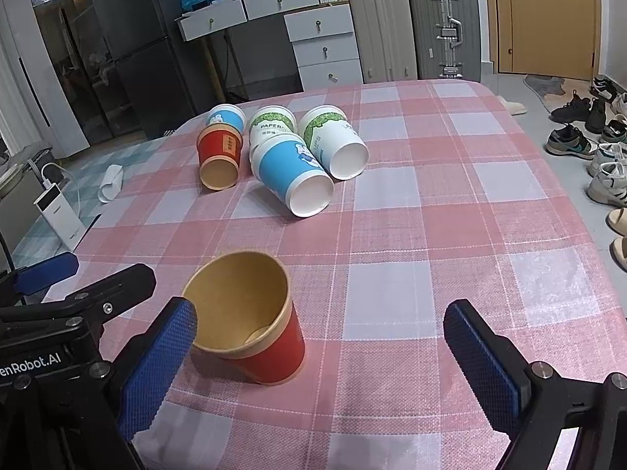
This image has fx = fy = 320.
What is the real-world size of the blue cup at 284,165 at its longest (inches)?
At its longest, the blue cup at 284,165 measures roughly 4.0 in.

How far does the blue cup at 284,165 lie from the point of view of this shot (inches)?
The estimated depth of the blue cup at 284,165 from the camera is 12.9 in.

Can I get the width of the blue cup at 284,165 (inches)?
The true width of the blue cup at 284,165 is 2.3 in.

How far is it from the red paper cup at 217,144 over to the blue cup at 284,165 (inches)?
The real-world distance between the red paper cup at 217,144 and the blue cup at 284,165 is approximately 5.5 in.

